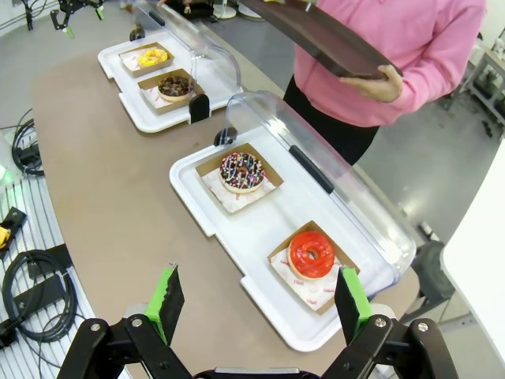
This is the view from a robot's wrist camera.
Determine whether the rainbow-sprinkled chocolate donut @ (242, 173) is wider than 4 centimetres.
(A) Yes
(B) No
(A)

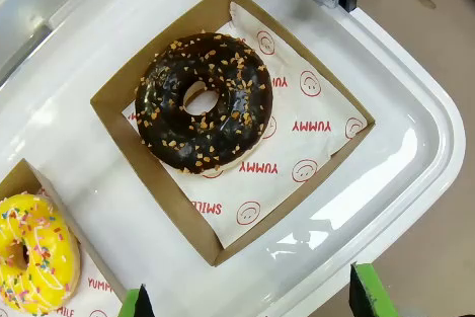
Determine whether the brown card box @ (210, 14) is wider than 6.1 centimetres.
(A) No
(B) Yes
(B)

